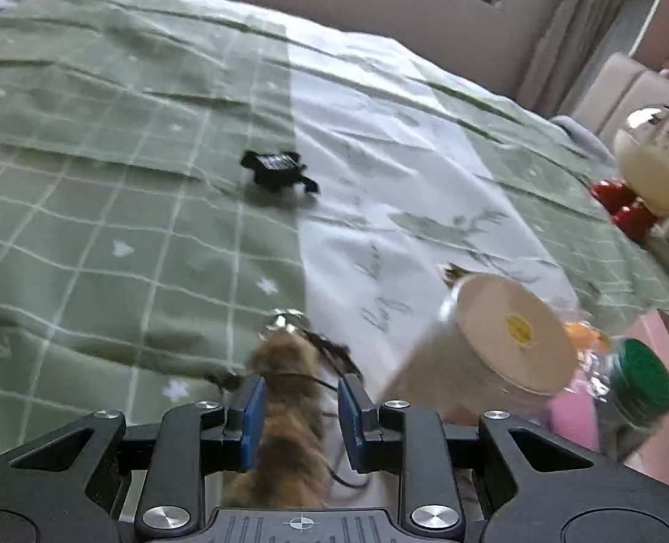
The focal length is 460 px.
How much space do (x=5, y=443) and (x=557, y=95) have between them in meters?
2.19

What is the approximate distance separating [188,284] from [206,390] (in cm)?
7.5

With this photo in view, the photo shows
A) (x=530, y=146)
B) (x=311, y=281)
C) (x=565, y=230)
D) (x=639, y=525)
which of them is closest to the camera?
(x=639, y=525)

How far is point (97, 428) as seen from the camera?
0.257ft

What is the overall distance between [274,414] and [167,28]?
66.2 cm

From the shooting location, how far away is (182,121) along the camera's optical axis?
0.42 m

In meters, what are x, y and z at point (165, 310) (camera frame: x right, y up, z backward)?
(-0.096, -0.022, -0.248)

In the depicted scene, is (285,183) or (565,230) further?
(565,230)

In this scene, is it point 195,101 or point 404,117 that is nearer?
point 195,101

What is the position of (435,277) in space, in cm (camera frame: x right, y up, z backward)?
(8.5, -0.5, -37.9)

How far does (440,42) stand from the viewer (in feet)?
6.00

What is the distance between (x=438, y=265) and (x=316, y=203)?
0.393 feet

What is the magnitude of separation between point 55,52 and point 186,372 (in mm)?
487

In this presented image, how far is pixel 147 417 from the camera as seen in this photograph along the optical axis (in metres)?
0.20

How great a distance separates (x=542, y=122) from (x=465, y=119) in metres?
0.48

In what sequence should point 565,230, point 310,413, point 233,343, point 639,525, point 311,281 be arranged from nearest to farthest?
point 639,525 < point 310,413 < point 233,343 < point 311,281 < point 565,230

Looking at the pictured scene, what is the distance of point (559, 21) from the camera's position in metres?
1.63

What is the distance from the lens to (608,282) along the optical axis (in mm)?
519

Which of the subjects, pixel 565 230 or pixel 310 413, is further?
pixel 565 230

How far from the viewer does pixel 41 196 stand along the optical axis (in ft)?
0.90

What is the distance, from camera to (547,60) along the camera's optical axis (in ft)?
5.71

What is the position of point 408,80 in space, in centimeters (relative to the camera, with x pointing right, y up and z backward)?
(15.2, 37.7, -84.6)

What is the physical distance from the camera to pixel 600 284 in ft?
1.65
